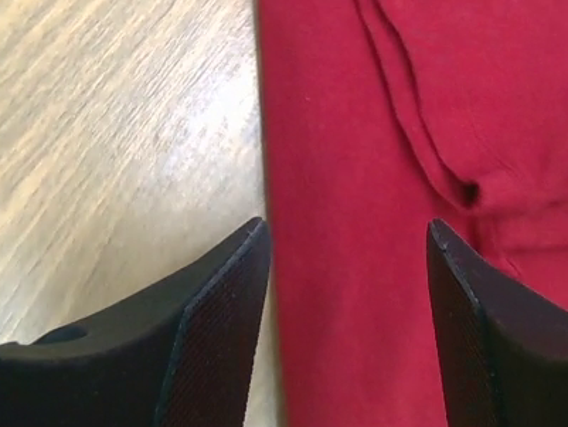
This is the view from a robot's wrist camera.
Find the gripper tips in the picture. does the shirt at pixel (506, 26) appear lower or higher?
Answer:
Higher
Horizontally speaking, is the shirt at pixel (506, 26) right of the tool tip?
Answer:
Yes
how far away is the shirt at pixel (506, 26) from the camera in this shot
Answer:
0.252 m
